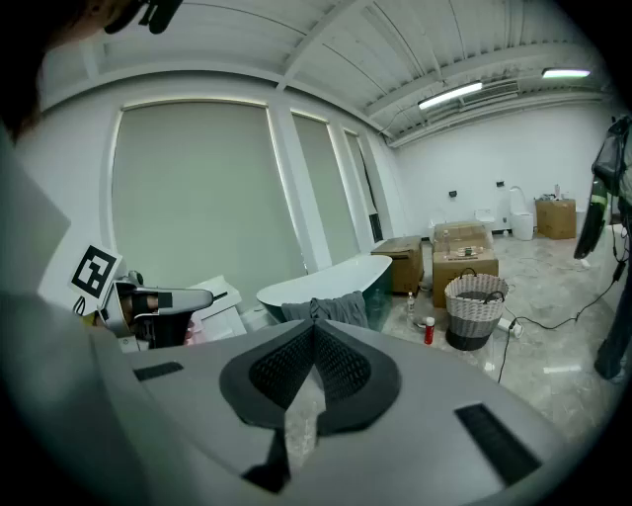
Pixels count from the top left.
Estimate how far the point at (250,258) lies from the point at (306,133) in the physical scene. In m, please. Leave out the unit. 1.71
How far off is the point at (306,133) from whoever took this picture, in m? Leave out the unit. 1.67
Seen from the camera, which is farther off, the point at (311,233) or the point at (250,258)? point at (311,233)
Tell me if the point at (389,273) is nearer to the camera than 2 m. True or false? true
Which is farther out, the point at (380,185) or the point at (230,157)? point at (380,185)
